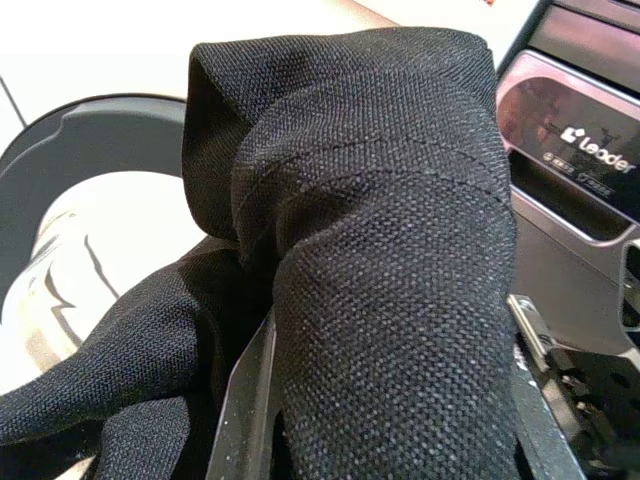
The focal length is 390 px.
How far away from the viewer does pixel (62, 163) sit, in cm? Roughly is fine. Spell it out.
thirty-one centimetres
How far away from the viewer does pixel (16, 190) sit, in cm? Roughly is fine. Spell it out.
thirty-two centimetres
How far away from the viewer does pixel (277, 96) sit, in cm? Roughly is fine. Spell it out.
nine centimetres
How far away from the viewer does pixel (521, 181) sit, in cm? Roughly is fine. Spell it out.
thirty-one centimetres
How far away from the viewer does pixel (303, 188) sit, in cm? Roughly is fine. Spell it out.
seven centimetres
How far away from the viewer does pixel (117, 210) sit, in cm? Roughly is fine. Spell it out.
thirty-one centimetres
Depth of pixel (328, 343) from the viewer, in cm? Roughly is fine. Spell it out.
six centimetres
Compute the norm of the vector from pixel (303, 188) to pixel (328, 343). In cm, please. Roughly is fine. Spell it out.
three centimetres
